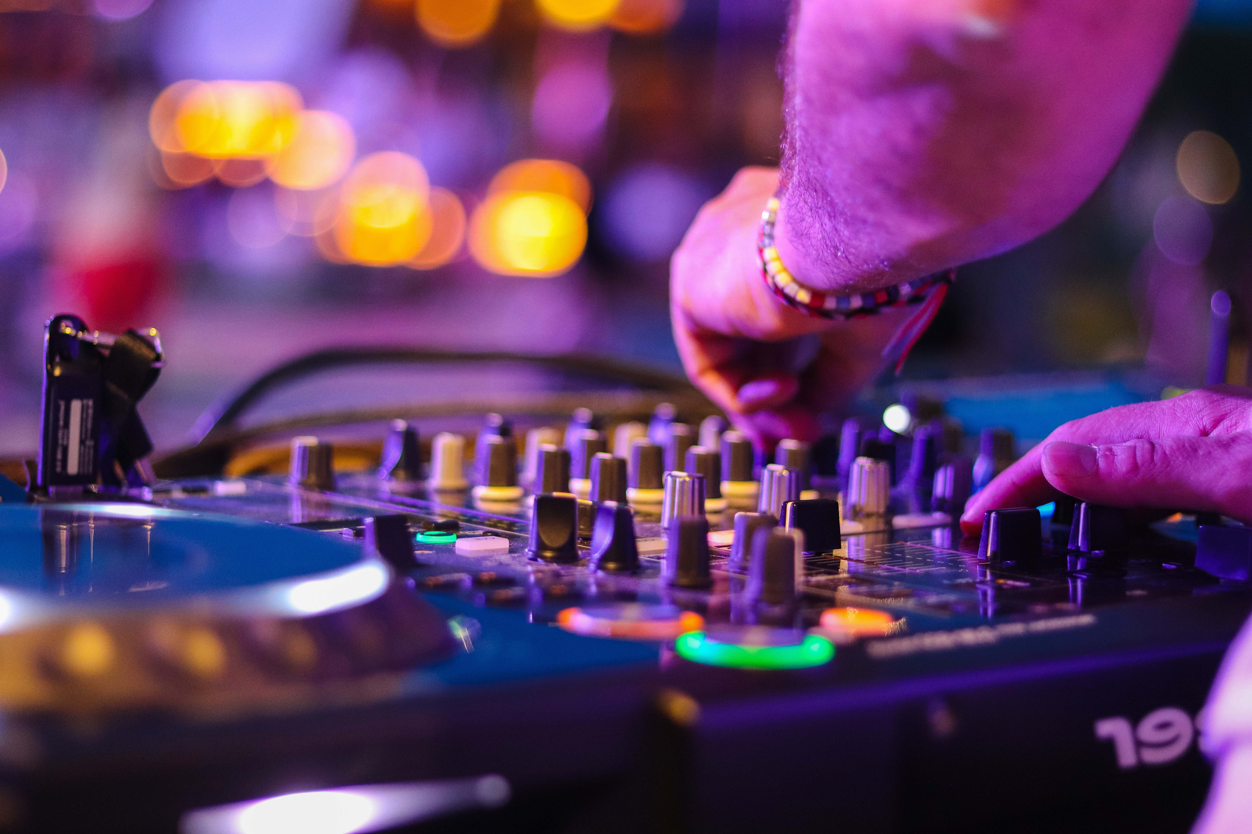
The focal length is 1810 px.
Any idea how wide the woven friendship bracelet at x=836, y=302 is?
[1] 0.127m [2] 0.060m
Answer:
2
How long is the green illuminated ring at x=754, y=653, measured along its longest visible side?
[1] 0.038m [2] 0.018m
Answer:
1
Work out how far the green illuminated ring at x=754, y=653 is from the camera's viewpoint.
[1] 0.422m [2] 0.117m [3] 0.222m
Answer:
1
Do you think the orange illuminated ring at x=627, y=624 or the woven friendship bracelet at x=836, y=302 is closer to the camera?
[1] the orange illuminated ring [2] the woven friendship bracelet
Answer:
1
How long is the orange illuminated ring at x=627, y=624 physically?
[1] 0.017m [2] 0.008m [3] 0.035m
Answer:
3
